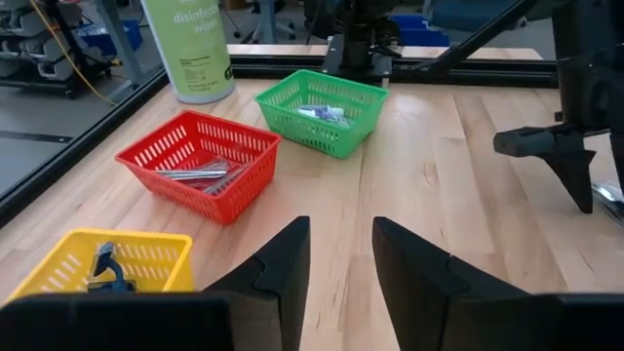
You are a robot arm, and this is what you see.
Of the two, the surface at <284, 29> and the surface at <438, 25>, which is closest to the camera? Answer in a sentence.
Comparing the surface at <284, 29> and the surface at <438, 25>, the smaller distance from the camera belongs to the surface at <438, 25>.
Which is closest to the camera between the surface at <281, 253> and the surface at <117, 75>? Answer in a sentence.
Of the surface at <281, 253> and the surface at <117, 75>, the lower depth value goes to the surface at <281, 253>.
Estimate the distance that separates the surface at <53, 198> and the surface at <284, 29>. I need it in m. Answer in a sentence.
The vector from the surface at <53, 198> to the surface at <284, 29> has a length of 2.94 m.
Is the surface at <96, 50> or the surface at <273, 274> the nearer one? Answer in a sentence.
In the depth comparison of the surface at <96, 50> and the surface at <273, 274>, the closer one is the surface at <273, 274>.
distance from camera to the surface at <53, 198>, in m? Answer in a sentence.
In this image, the depth of the surface at <53, 198> is roughly 0.38 m.
